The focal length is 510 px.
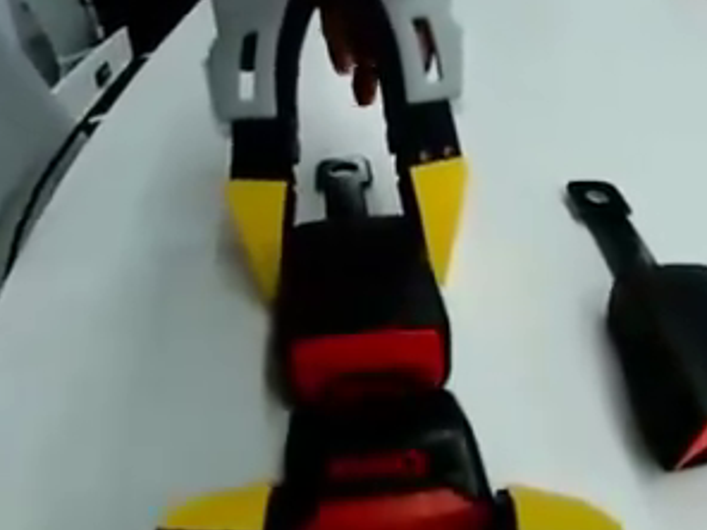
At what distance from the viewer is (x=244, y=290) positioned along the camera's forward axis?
0.647 feet

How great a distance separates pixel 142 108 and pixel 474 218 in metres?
0.292

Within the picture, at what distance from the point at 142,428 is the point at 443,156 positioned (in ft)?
0.458

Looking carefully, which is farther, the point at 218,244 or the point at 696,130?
the point at 696,130

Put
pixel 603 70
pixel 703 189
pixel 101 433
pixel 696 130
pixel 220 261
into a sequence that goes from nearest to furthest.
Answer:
pixel 101 433, pixel 220 261, pixel 703 189, pixel 696 130, pixel 603 70

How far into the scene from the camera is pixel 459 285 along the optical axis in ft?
0.628

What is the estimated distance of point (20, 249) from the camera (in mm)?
239

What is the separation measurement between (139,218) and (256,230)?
0.337ft

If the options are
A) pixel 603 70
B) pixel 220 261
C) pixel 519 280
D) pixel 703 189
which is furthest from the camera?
pixel 603 70

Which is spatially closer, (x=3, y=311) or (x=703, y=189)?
(x=3, y=311)

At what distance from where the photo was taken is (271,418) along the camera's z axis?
5.95 inches

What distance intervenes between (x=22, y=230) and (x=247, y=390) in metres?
0.194

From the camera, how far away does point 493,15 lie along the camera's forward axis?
54.1 centimetres

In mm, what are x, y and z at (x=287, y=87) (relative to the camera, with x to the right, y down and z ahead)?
(-25, -67, 180)

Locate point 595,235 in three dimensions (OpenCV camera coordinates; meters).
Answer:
(0.108, -0.014, 0.206)

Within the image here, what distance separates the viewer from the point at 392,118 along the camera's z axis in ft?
0.592

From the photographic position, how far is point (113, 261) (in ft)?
0.717

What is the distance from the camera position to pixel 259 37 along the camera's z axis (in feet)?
0.551

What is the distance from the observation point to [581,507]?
8.8 centimetres

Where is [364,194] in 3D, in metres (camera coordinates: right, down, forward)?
(0.005, -0.033, 0.238)

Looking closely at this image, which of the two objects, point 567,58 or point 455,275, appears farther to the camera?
point 567,58

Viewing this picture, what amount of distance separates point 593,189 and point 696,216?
0.060m

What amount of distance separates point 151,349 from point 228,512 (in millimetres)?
100
